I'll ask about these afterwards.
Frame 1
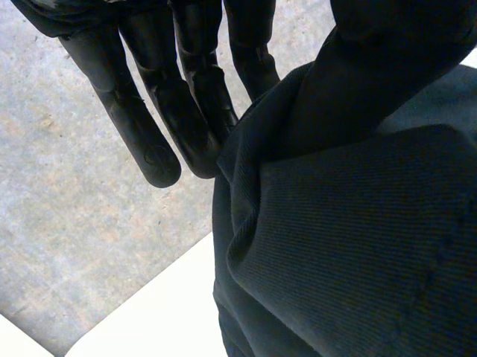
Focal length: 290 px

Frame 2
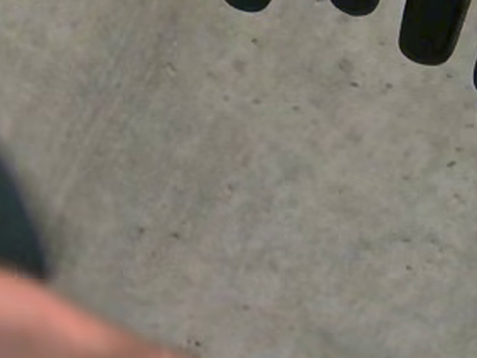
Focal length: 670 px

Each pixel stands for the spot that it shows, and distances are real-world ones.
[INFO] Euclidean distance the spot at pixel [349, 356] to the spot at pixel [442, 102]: 26.8 cm
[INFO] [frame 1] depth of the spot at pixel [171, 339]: 46.7 cm
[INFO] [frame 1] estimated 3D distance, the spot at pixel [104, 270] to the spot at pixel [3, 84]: 42.6 cm
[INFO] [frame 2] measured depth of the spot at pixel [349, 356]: 67.1 cm
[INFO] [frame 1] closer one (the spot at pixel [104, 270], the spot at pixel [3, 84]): The spot at pixel [3, 84]
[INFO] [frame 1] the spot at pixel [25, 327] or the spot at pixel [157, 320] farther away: The spot at pixel [25, 327]
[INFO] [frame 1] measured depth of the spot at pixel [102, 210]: 64.0 cm
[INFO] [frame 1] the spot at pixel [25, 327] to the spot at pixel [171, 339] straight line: 38.8 cm
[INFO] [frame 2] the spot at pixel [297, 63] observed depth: 67.3 cm
